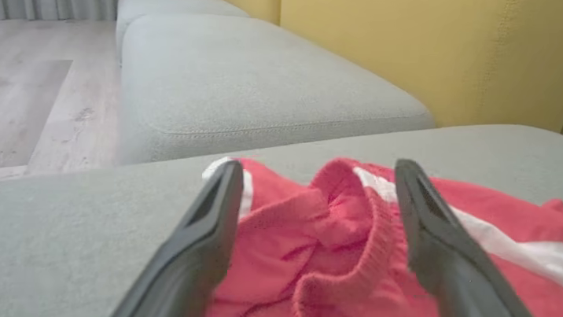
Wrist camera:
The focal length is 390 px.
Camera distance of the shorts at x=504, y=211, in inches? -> 10.2 in
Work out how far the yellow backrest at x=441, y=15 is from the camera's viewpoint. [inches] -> 29.6 in
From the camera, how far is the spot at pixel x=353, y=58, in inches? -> 42.4 in
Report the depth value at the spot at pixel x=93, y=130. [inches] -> 53.0 in
